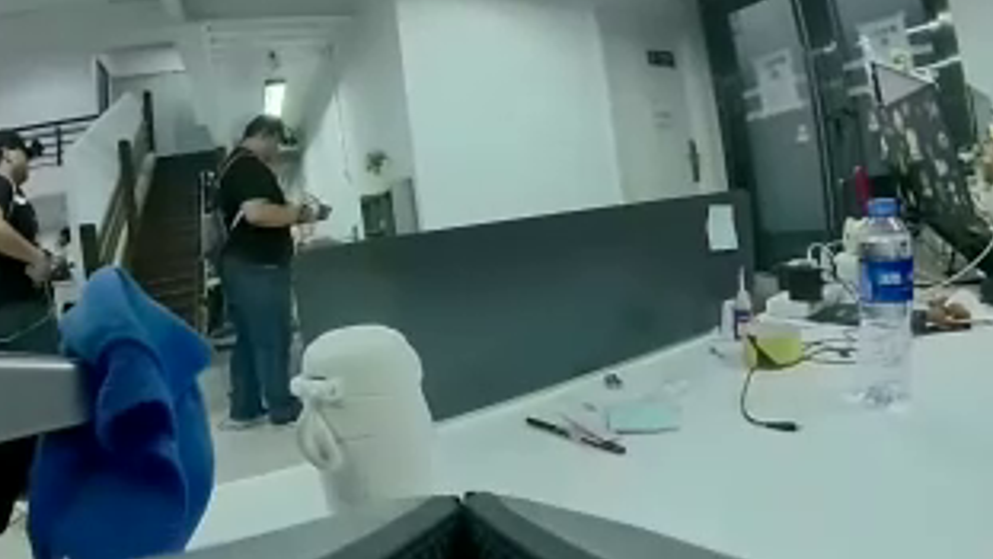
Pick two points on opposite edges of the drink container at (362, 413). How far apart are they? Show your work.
Actual size ≈ 7.1 cm
Edges: (295, 432), (426, 404)
Size in pixels = sqrt((426 - 295)^2 + (432 - 404)^2) = 134 px
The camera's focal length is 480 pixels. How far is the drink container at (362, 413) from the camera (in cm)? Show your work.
Distance from the camera = focal length * actual size / size in pixels = 480 * 7.1 / 134 = 25.4 cm
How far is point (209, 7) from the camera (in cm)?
303.3
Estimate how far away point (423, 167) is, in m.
2.585
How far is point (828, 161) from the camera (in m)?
2.920
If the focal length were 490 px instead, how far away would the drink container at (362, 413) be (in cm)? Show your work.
Distance from the camera = focal length * actual size / size in pixels = 490 * 7.1 / 134 = 26.0 cm
